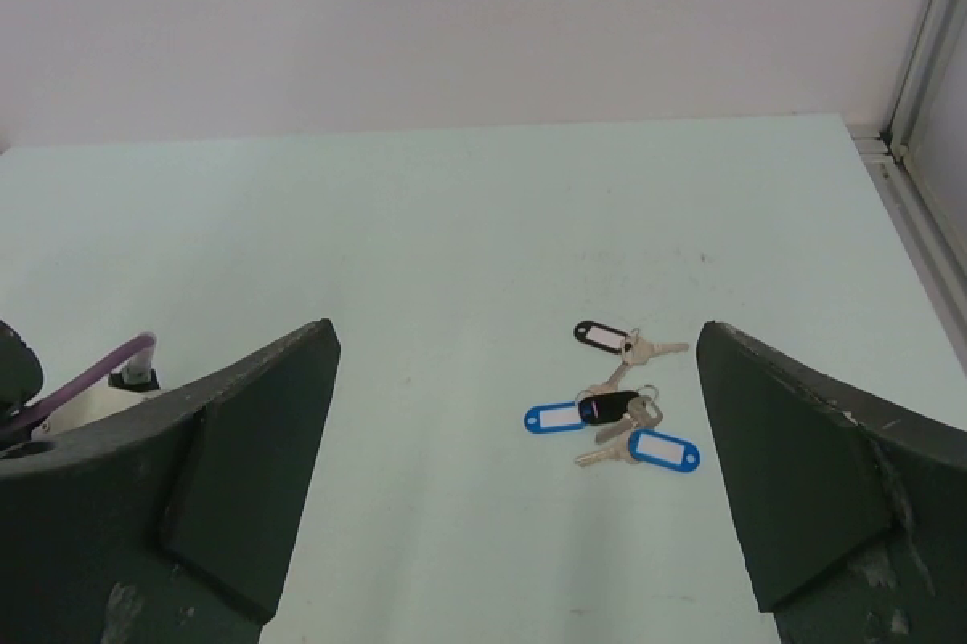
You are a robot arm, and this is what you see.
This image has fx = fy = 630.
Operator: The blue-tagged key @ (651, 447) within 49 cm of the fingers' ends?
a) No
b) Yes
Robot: b)
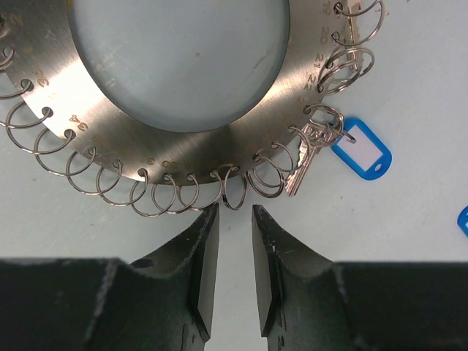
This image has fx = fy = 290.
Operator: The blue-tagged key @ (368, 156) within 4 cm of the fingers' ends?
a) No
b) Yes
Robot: a)
